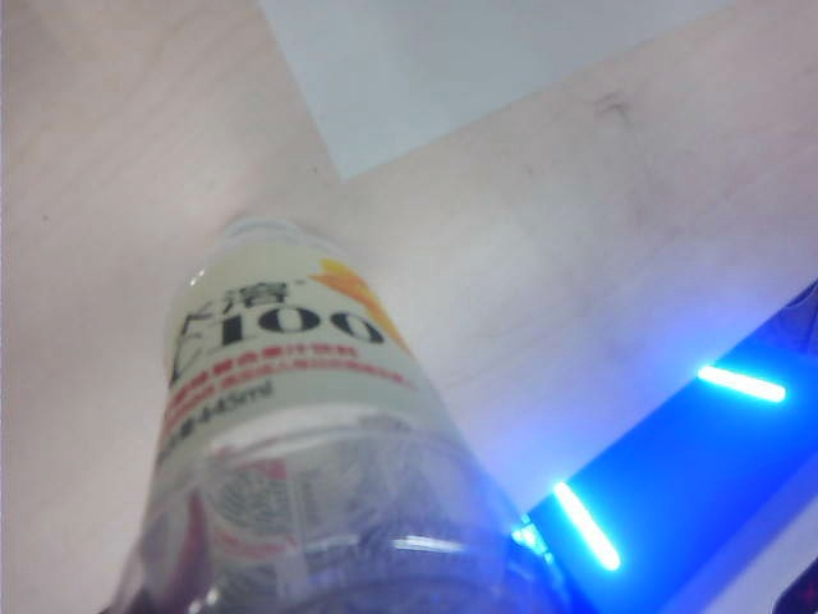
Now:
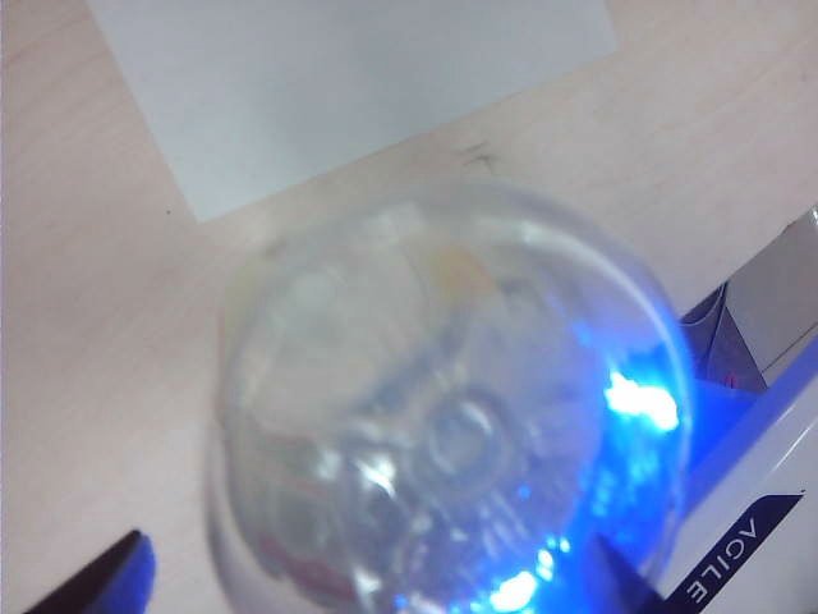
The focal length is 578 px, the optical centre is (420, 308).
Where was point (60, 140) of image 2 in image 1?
[220, 102]
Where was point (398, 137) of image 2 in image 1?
[531, 89]
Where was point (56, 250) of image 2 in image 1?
[217, 208]
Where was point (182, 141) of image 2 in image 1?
[328, 101]
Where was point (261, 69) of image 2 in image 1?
[401, 27]
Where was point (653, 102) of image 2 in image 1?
[793, 45]
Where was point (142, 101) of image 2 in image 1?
[293, 63]
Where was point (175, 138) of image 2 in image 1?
[322, 98]
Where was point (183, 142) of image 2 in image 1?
[329, 102]
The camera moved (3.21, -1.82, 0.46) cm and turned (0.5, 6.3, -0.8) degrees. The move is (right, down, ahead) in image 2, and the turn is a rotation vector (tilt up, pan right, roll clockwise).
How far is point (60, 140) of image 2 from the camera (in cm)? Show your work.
Match in image 1: (220, 102)
Lens distortion: small
Corrected for the turn = (220, 102) rotated by (-0.5, -6.3, 0.8) degrees = (150, 95)
Parallax in x = 150 - 60 = 90 px
Pixels from centre = 150 - 420 = -270 px
Depth = (focal length · move right - pixels from centre · move ahead) / parallax = (578 · 3.21 - (-270) · 0.46) / 90 = (1855.38 - (-124.2)) / 90 = 1979.58 / 90 = 22.0 cm
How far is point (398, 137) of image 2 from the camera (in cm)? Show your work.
Match in image 1: (531, 89)
Lens distortion: small
Corrected for the turn = (531, 89) rotated by (-0.5, -6.3, 0.8) degrees = (469, 99)
Parallax in x = 469 - 398 = 71 px
Pixels from centre = 469 - 420 = 49 px
Depth = (focal length · move right - pixels from centre · move ahead) / parallax = (578 · 3.21 - 49 · 0.46) / 71 = (1855.38 - 22.54) / 71 = 1832.84 / 71 = 25.8 cm
